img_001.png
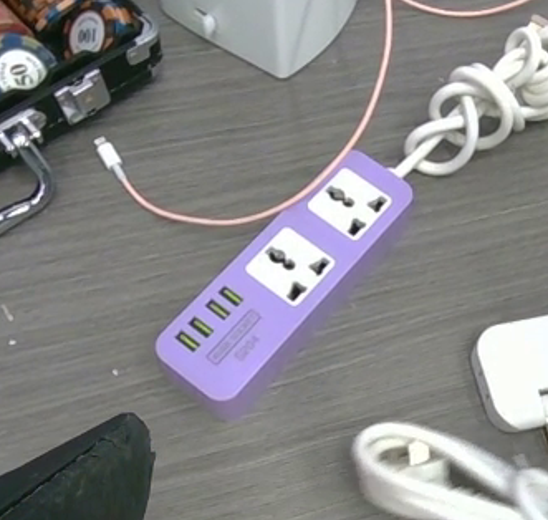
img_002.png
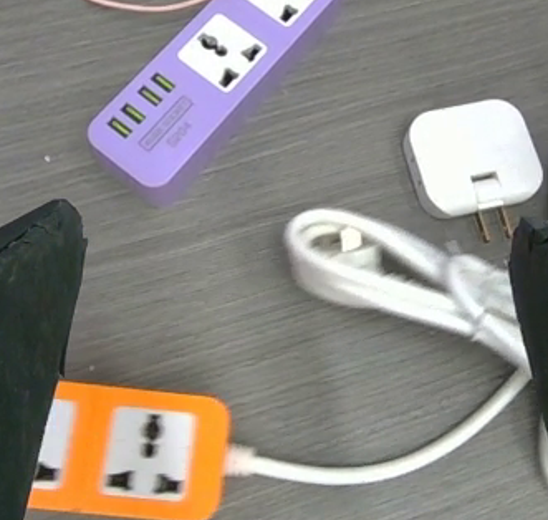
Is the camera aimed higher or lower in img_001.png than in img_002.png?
Higher

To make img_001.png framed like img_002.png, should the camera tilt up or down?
Down

